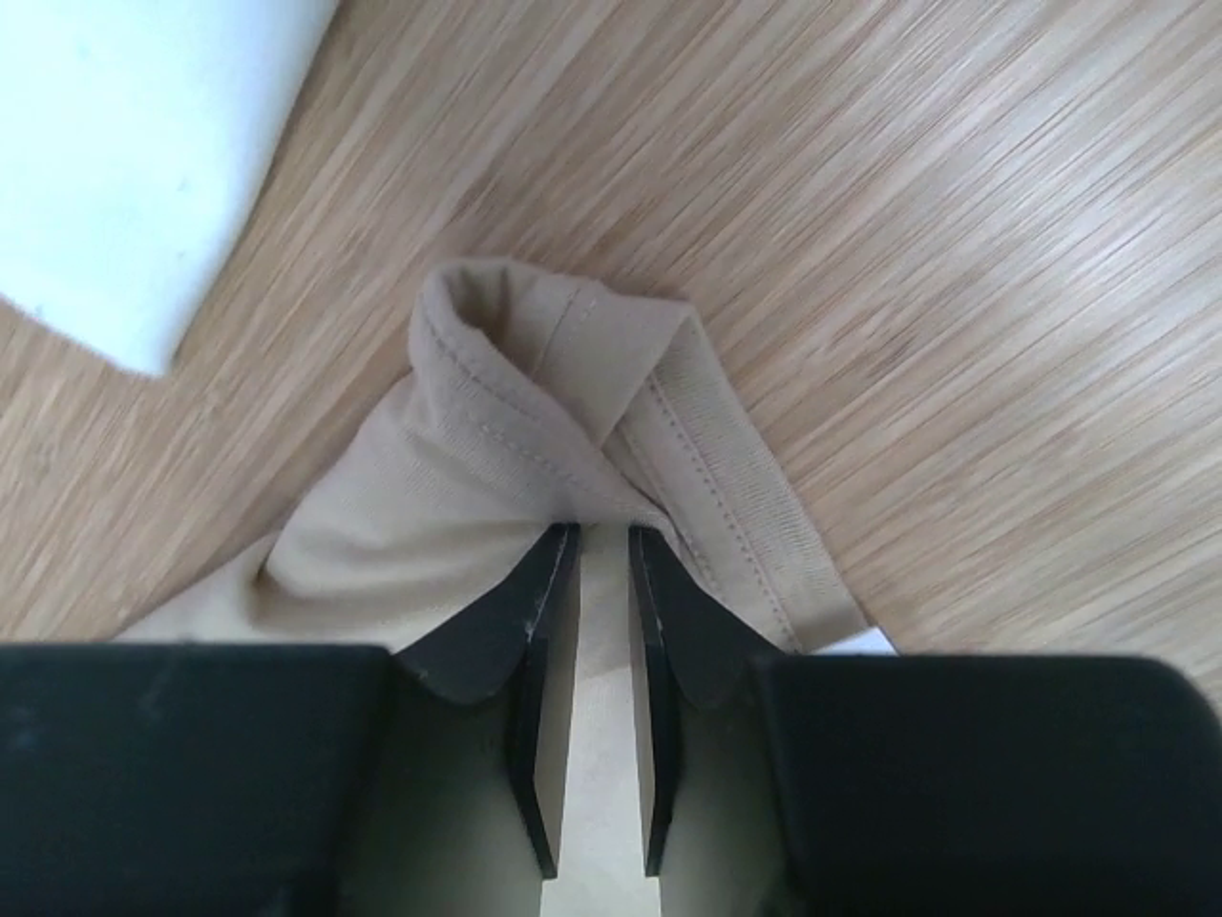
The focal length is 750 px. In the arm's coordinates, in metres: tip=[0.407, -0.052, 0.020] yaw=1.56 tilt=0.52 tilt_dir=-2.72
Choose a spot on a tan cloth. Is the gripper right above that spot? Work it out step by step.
Tan cloth: at (562, 400)
Going straight down, the gripper lands at: (605, 537)
Error right in the picture ≈ -0.007 m
Error up in the picture ≈ 0.030 m
Picture right, in the arm's axes = (cos(yaw), sin(yaw)) = (cos(1.56), sin(1.56)) = (0.011, 1.000)
Picture up, in the arm's axes = (-sin(yaw), cos(yaw)) = (-1.000, 0.011)
Move = error right · picture right + error up · picture up = -0.007 · (0.011, 1.000) + 0.030 · (-1.000, 0.011) = (-0.030, -0.007) m
Target = tip + move = (0.407, -0.052) + (-0.030, -0.007) = (0.377, -0.059) m
Distance to move = √((-0.030)² + (-0.007)²) = 0.031 m
Lined up (within 0.02 m)? 0.031 ≥ 0.02, so no
